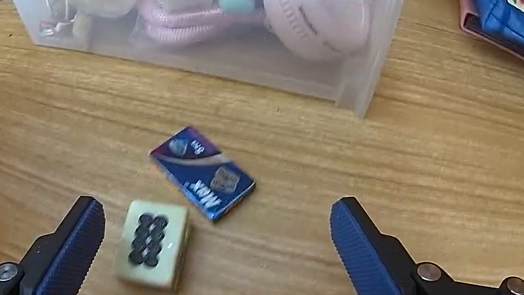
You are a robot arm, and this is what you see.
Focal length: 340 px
Move the small cream tile, not the camera: which way, horizontally, gets it centred in the image? Format: JSON
=> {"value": "right"}
Is a finger opening of 6 cm wide enough for the flat glossy blue packet? Format: JSON
=> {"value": true}
Compared to the flat glossy blue packet, which way vertically is the small cream tile in the image, down or up? Format: JSON
=> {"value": "down"}
